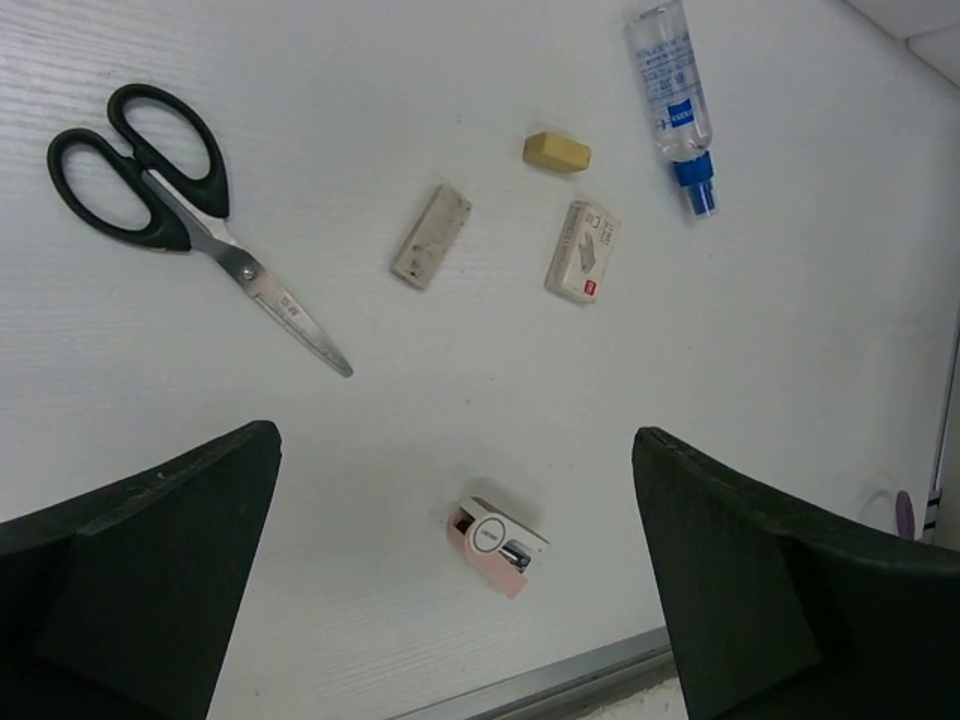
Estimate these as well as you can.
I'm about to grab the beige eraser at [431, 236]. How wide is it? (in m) Roughly 0.023 meters.
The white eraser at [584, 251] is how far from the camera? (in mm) Roughly 345 millimeters.
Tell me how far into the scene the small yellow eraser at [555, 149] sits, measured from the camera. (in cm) Roughly 32.0 centimeters.
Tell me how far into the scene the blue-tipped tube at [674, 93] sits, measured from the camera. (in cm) Roughly 34.9 centimeters.
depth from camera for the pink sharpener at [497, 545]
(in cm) Roughly 33.6 centimeters.
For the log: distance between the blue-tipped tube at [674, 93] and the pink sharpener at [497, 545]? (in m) Roughly 0.287 meters.
